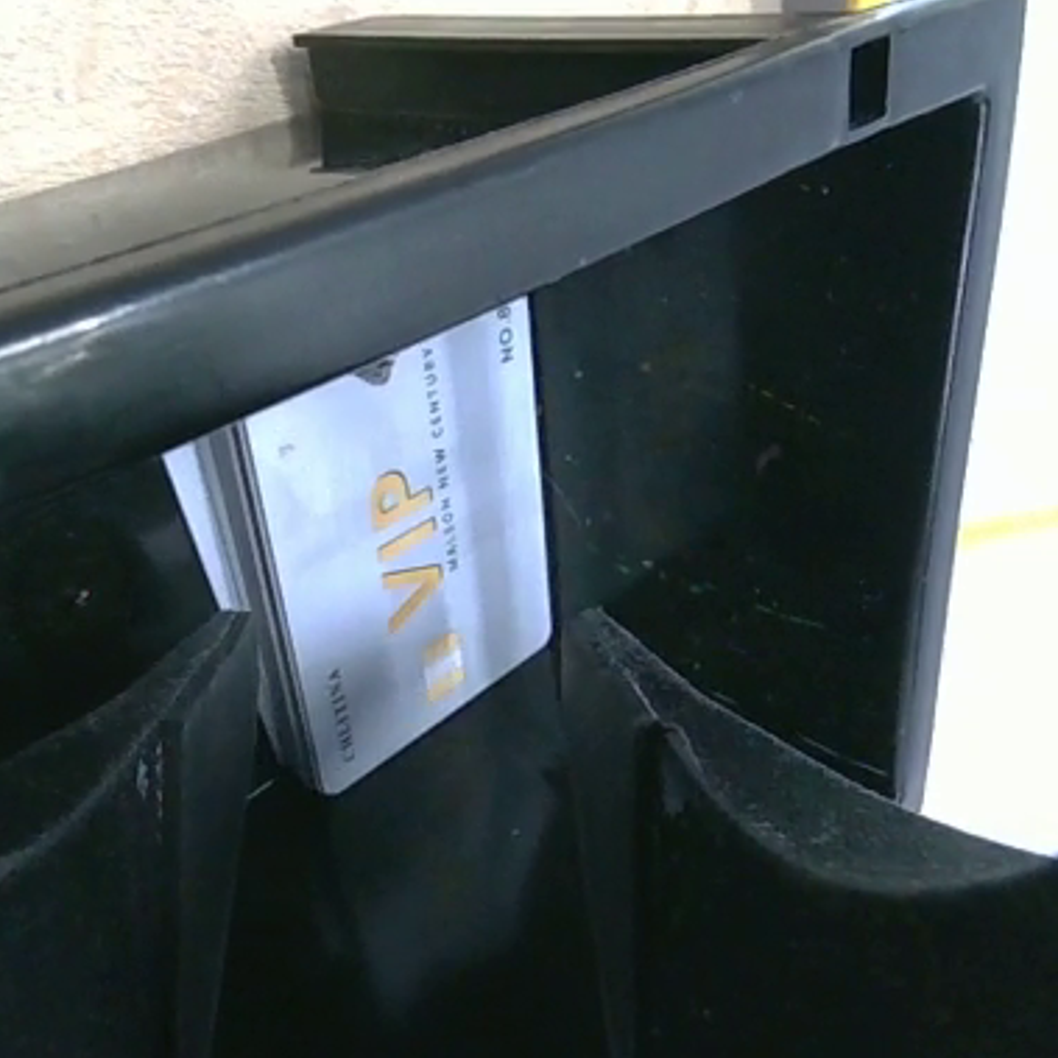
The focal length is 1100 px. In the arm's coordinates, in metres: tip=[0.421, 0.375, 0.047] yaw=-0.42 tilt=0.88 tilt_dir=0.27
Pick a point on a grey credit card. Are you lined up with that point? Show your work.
Grey credit card: at (364, 512)
Spot straight below the gripper: (329, 591)
Gap right in the picture ~ 0.006 m
Gap up in the picture ~ 0.010 m
Picture right, in the arm's axes = (cos(yaw), sin(yaw)) = (cos(-0.42), sin(-0.42)) = (0.913, -0.408)
Picture up, in the arm's axes = (-sin(yaw), cos(yaw)) = (0.408, 0.913)
Move = gap right * picture right + gap up * picture up = 0.006 * (0.913, -0.408) + 0.010 * (0.408, 0.913) = (0.010, 0.007) m
New position = tip + move = (0.421, 0.375) + (0.010, 0.007) = (0.431, 0.382) m
Length of the move = sqrt(0.010**2 + 0.007**2) = 0.012 m
Lined up (within 0.02 m)? 0.012 < 0.02, so yes
